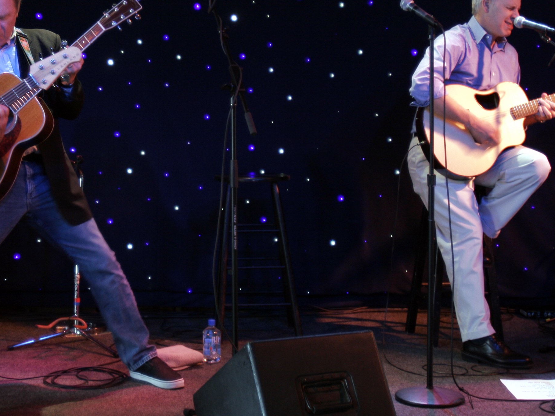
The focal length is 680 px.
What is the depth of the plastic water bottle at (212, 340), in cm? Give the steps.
Edges: (212, 318), (211, 363)
Real size ≈ 22.8 cm
Size in pixels = √((212 - 211)² + (363 - 318)²) = 45 px
Depth = focal length × real size / size in pixels = 680 × 22.8 / 45 = 344.5 cm
